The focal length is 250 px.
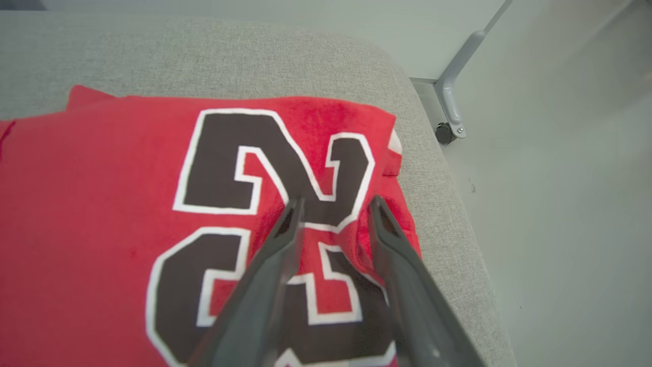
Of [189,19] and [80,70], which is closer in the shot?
[80,70]

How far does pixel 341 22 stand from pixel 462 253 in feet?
1.804

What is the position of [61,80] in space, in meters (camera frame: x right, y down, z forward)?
(-0.190, -0.073, 0.172)

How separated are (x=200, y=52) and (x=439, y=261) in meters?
0.262

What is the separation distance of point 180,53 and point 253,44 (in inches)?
2.58

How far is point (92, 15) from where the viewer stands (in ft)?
0.705

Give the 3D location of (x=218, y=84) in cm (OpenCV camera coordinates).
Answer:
(-8.6, -7.9, 20.3)

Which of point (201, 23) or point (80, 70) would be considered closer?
point (80, 70)

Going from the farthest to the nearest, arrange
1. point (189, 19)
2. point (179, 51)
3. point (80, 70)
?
1. point (189, 19)
2. point (179, 51)
3. point (80, 70)

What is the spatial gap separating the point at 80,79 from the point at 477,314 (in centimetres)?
33.2

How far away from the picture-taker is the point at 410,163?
21.3cm

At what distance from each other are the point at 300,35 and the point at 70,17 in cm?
20.9

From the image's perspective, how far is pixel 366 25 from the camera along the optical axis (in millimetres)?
571

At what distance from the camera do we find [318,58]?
0.831ft

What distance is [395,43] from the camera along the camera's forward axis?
0.627m

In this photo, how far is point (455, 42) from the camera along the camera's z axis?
2.147 feet

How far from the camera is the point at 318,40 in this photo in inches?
10.71

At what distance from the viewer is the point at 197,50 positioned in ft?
0.713

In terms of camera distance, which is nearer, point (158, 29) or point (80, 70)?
point (80, 70)

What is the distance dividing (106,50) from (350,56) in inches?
8.68

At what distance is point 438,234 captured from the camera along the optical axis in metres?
0.197

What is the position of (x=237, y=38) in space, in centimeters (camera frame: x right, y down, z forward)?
(-8.3, -13.6, 23.8)

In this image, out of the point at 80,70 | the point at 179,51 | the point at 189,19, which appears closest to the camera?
the point at 80,70
